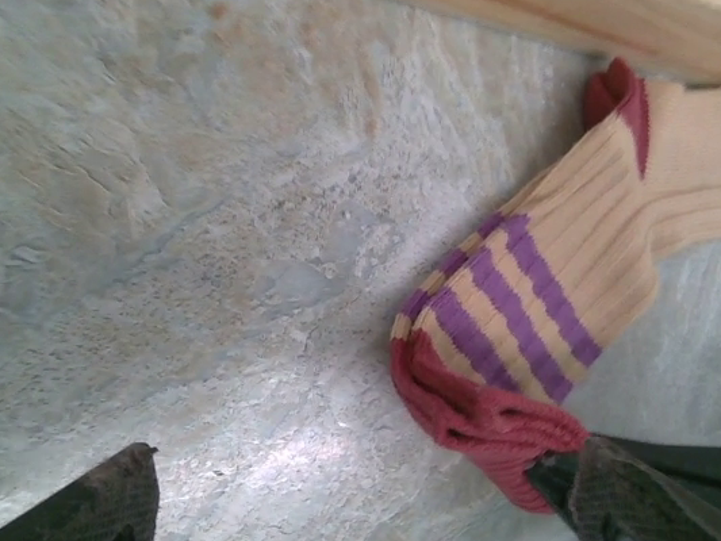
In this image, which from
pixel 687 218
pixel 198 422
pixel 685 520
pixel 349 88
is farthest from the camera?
pixel 687 218

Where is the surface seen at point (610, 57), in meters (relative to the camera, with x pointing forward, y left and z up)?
(0.226, -0.106, 0.090)

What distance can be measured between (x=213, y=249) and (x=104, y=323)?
0.110 ft

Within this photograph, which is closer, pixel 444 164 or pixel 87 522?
pixel 87 522

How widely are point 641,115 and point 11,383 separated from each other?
23.6 cm

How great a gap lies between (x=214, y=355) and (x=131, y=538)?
0.07 meters

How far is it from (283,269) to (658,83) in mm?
186

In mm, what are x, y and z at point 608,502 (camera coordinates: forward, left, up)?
(82, -39, -37)

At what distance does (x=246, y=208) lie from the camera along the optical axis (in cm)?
15.1

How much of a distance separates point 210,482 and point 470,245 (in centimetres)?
11.5

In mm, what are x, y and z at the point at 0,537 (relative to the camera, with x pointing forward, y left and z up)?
(61, 43, -32)

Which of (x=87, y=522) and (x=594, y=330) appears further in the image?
(x=594, y=330)

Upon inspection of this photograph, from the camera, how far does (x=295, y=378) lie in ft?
0.53

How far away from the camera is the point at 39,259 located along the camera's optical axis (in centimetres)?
12.6

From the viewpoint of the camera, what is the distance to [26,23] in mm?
123

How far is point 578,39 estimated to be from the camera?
0.678ft

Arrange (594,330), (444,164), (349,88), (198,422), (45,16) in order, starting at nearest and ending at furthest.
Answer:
1. (45,16)
2. (198,422)
3. (349,88)
4. (444,164)
5. (594,330)

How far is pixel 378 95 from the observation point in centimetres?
17.2

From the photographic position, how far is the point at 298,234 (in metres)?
0.16

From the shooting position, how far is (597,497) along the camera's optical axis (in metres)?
0.09

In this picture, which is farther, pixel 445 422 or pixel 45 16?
pixel 445 422

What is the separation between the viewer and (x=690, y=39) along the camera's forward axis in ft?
0.68

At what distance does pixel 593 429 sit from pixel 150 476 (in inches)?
8.17
